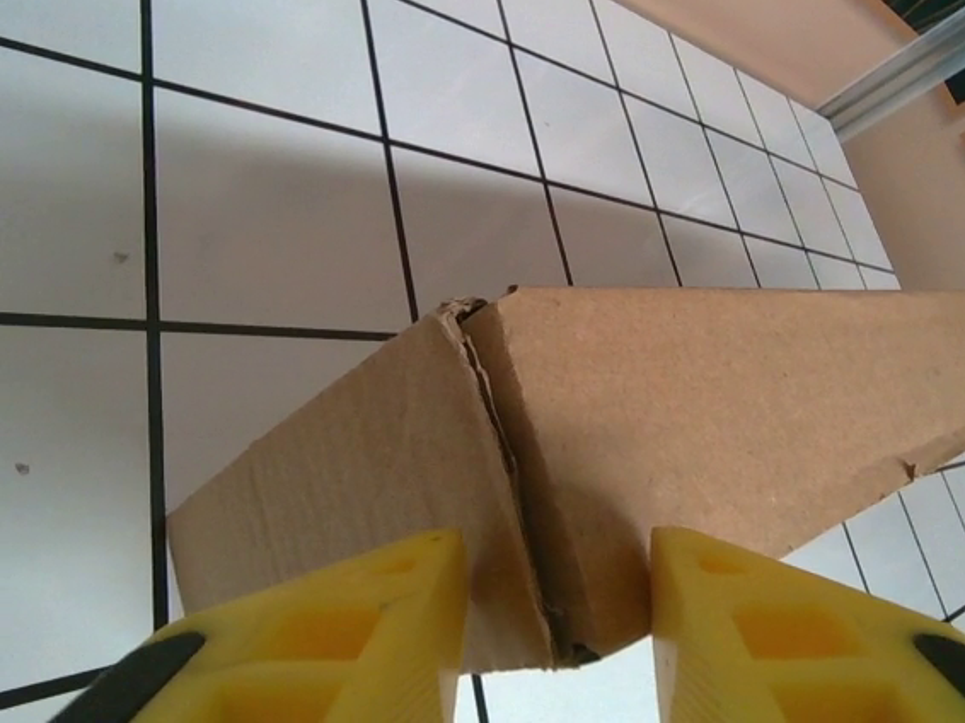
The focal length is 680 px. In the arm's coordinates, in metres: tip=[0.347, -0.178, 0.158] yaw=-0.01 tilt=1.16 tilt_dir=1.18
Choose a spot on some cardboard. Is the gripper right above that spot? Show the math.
Cardboard: at (551, 423)
Spot straight below the gripper: (552, 563)
Offset right in the picture ≈ -0.006 m
Offset up in the picture ≈ 0.017 m
Picture right, in the arm's axes = (cos(yaw), sin(yaw)) = (cos(-0.01), sin(-0.01)) = (1.000, -0.010)
Picture up, in the arm's axes = (-sin(yaw), cos(yaw)) = (0.010, 1.000)
Move = offset right × picture right + offset up × picture up = -0.006 × (1.000, -0.010) + 0.017 × (0.010, 1.000) = (-0.006, 0.017) m
Target = tip + move = (0.347, -0.178) + (-0.006, 0.017) = (0.341, -0.161) m
Length of the move = √((-0.006)² + 0.017²) = 0.018 m
Lined up (within 0.02 m)? 0.018 < 0.02, so yes
